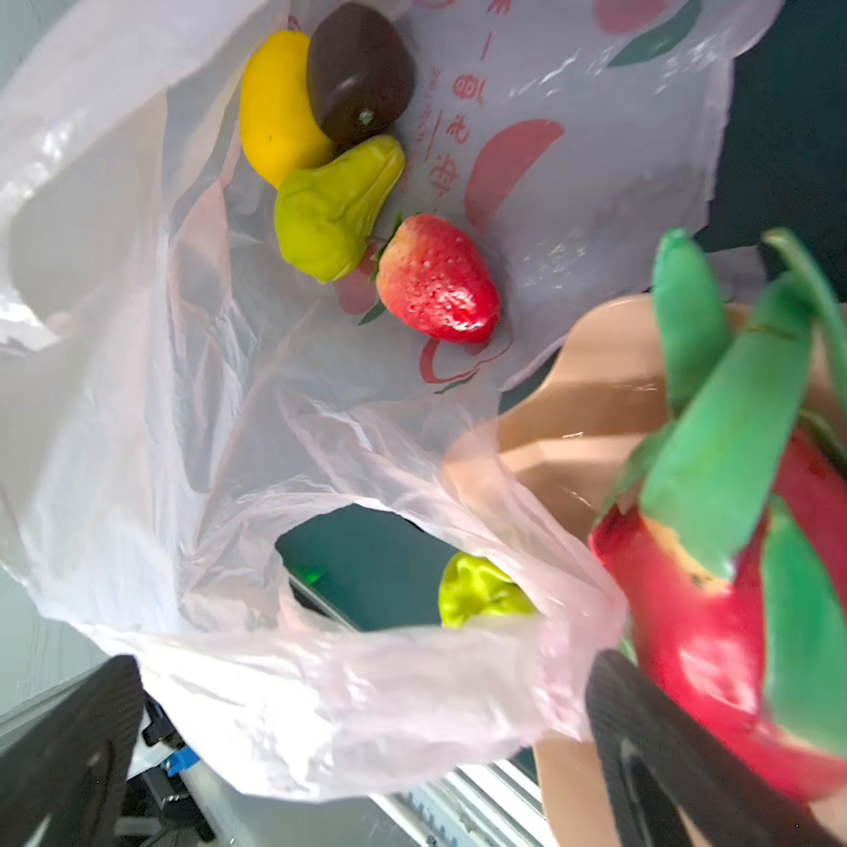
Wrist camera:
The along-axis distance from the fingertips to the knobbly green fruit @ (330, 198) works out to 9.6 in.
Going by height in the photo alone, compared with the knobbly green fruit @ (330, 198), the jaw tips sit lower.
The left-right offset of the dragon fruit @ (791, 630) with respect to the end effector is 4.6 in to the right.
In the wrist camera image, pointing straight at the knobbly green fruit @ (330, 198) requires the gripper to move up.
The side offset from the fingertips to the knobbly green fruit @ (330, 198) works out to 0.5 in to the left.
